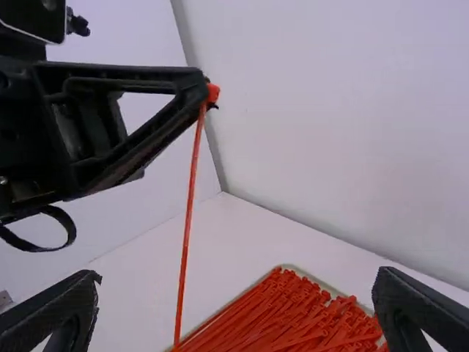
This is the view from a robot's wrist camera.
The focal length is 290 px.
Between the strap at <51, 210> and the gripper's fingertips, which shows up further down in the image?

the gripper's fingertips

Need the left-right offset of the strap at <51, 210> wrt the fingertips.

9.7 centimetres left

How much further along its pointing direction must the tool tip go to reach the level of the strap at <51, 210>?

5.6 centimetres

